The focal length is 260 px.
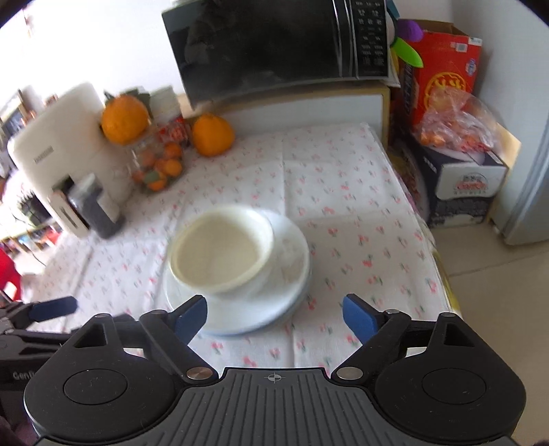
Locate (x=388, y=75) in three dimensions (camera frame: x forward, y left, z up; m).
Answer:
(0.436, -0.245, 0.350)

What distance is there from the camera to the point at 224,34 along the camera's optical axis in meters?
0.385

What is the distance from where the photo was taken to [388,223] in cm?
34.2

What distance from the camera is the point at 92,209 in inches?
15.13

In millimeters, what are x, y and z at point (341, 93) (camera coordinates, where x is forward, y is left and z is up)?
(521, -154, 337)

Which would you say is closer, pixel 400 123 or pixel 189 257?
pixel 189 257

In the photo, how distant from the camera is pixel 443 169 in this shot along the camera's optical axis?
1.739 ft

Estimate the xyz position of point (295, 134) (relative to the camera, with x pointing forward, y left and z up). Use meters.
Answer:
(0.557, -0.046, 0.235)

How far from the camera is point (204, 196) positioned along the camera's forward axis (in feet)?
1.511

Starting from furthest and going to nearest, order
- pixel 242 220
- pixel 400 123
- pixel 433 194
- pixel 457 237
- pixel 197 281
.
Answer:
1. pixel 400 123
2. pixel 457 237
3. pixel 433 194
4. pixel 242 220
5. pixel 197 281

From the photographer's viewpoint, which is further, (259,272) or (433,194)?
(433,194)

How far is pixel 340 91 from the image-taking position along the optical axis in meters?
0.520

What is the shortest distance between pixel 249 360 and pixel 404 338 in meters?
0.217

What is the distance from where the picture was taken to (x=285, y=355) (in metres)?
0.253

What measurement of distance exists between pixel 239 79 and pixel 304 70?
13.7 cm

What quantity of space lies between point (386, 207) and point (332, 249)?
11.5cm

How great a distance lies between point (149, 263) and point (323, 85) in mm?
543

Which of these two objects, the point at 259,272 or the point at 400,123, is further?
the point at 400,123

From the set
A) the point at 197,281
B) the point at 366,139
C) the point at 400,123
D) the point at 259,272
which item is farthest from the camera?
the point at 400,123

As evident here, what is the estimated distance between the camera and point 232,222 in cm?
30.0

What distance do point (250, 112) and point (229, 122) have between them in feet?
0.193

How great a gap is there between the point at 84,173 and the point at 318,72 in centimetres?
52.0

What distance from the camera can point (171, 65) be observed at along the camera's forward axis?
65.3 cm
